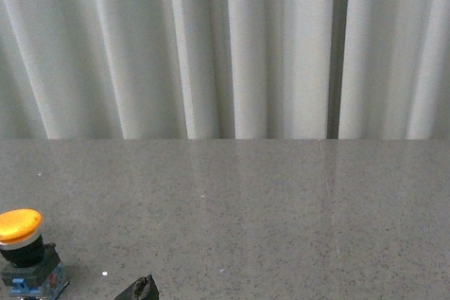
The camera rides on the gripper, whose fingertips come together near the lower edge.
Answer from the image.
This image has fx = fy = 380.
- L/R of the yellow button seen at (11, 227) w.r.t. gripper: left
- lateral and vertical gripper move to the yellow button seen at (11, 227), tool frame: 7.8 inches left, 3.4 inches down
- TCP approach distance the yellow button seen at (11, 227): 6.1 inches
